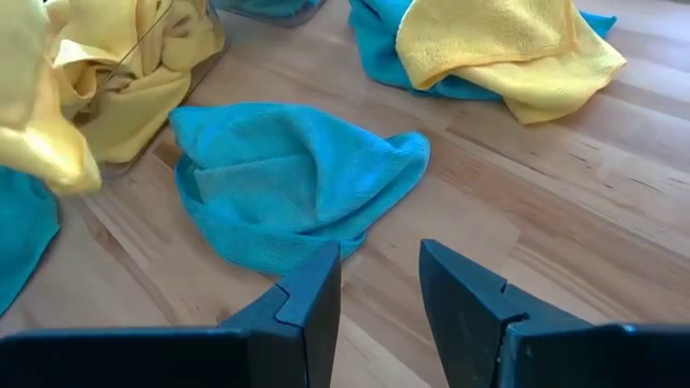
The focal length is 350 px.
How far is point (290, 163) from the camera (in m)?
0.309
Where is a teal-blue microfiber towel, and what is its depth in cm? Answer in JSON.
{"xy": [291, 178], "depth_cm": 30.6}
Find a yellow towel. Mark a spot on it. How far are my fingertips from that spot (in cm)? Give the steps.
Where the fingertips would meet: at (385, 253), depth ~ 10.9 cm
Yellow towel: at (521, 46), depth ~ 28.5 cm
Ahead = object depth - fingertip depth = 28.5 - 10.9 = 17.6 cm
Right of the fingertips ~ 12.9 cm
Down from the fingertips ~ -14.0 cm
Distance = sqrt(ahead**2 + right**2 + down**2) = sqrt(17.6**2 + 12.9**2 + (-14.0)**2) = 25.9 cm
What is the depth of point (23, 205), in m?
0.375
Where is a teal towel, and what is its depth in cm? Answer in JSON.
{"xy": [377, 15], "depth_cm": 33.1}
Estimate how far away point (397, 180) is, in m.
0.283
